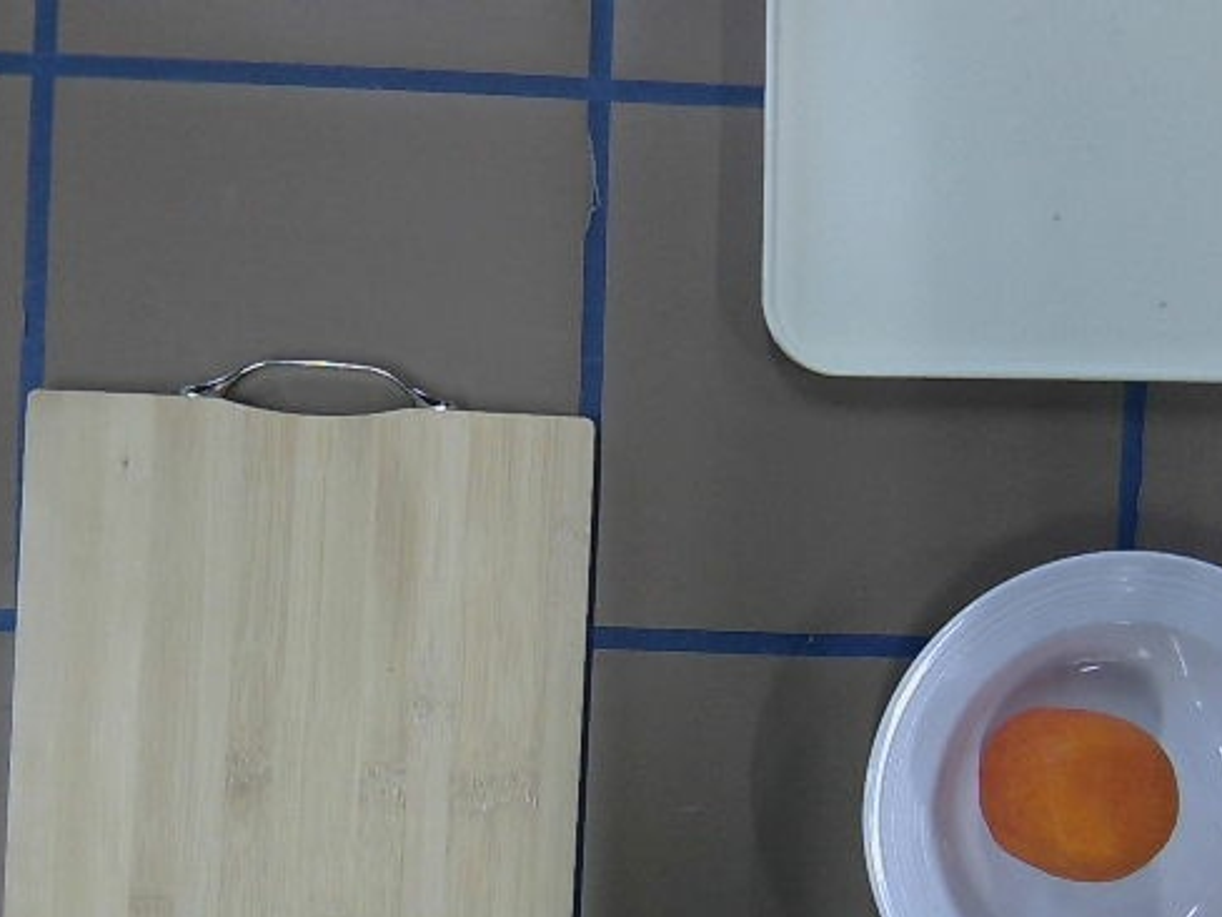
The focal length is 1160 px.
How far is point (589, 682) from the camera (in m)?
0.512
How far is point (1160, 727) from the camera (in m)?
0.513
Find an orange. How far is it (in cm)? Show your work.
Position in the image: (1075, 782)
Opposite edges: (1079, 710), (1079, 880)
Size in the image = 880 − 710 = 170 px
Actual size ≈ 6.7 cm
Depth = focal length × actual size ÷ size in the image = 1160 × 6.7 ÷ 170 = 45.7 cm
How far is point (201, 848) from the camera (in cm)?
49.7
